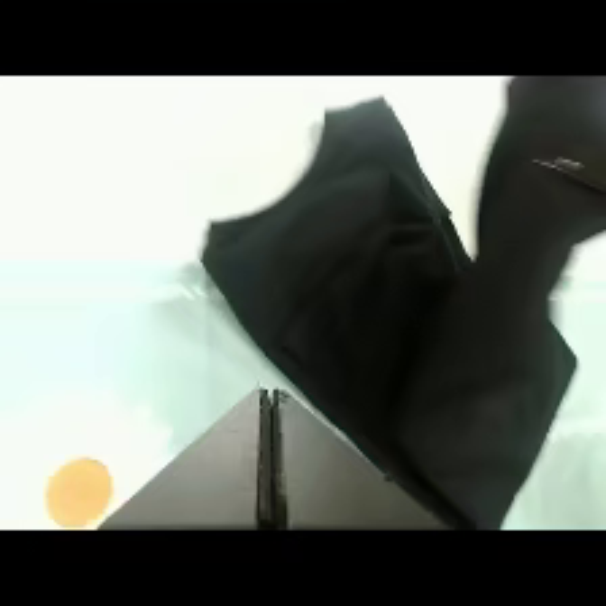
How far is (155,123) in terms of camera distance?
1.338 ft

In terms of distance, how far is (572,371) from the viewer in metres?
0.583

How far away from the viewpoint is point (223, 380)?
40.5 cm

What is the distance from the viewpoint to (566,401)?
0.582 meters

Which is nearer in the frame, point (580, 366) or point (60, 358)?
point (60, 358)

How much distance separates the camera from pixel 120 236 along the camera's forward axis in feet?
1.260

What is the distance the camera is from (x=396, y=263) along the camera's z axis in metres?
0.477

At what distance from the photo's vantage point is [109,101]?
0.394 meters

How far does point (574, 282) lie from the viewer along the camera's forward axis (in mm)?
612

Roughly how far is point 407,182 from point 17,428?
1.060ft

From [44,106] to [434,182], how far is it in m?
0.305

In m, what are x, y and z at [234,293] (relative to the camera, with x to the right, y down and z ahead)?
(-0.031, -0.013, 0.414)

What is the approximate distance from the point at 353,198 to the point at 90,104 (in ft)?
0.614

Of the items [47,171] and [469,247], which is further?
[469,247]

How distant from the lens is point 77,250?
369 millimetres

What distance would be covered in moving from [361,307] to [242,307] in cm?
9.2

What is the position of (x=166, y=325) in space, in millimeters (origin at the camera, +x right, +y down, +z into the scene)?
(-70, 7, 391)

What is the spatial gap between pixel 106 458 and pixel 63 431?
2.8 centimetres

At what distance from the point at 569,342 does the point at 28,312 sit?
1.541ft

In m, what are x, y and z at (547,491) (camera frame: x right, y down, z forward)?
(0.225, 0.151, 0.552)
